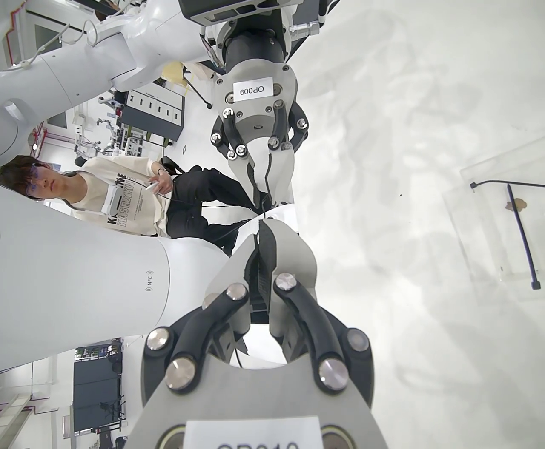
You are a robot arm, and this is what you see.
Is the spot at pixel (66, 252) in excess of 20 inches from the lens?
1) Yes 2) No
-> 2) No
Give me the range from the camera to the spot at pixel (156, 118).
1) 74.7 inches 2) 105.3 inches
-> 2) 105.3 inches
how far between the spot at pixel (220, 56) and the spot at pixel (66, 252)
1) 6.8 inches 2) 3.6 inches 3) 12.6 inches
-> 3) 12.6 inches
the depth at the spot at pixel (193, 282)?
1) 16.3 inches 2) 33.6 inches 3) 7.9 inches
-> 1) 16.3 inches
